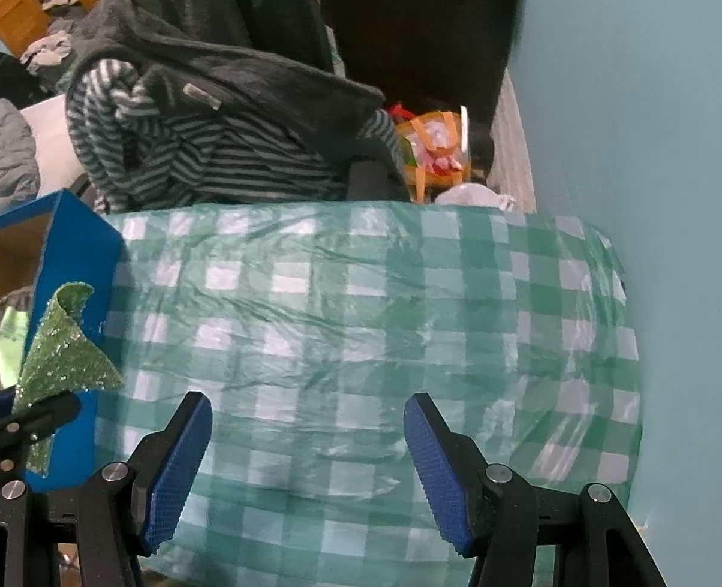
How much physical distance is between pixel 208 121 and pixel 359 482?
0.545m

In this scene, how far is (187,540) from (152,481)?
0.928 ft

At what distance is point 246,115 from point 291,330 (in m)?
0.365

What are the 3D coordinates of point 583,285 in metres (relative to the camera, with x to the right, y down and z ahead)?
(0.221, -0.010, 0.319)

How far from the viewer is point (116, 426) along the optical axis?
29.6 centimetres

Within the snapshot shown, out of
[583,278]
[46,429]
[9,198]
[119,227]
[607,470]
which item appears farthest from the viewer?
[9,198]

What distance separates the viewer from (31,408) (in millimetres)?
124

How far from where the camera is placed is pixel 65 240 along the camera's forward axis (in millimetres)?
274

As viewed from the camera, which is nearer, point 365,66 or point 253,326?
point 253,326

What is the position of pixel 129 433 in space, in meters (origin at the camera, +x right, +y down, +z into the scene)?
(-0.225, 0.139, 0.294)

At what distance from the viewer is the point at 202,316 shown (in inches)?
13.13

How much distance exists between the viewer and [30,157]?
804mm

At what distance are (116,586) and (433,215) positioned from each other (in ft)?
1.186

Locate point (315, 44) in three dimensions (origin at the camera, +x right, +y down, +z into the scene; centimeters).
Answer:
(-4.6, -31.6, 39.0)

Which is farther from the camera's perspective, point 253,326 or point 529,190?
point 529,190

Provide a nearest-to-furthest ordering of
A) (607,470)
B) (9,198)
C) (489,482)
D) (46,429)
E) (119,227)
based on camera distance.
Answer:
(489,482) < (46,429) < (607,470) < (119,227) < (9,198)

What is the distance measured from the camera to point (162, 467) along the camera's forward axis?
73 mm

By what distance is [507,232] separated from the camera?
346mm

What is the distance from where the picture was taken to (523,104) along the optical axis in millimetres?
737

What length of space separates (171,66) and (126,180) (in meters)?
0.219

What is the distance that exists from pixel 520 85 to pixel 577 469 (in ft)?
2.756

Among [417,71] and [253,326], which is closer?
[253,326]

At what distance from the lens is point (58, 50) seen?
1151 mm
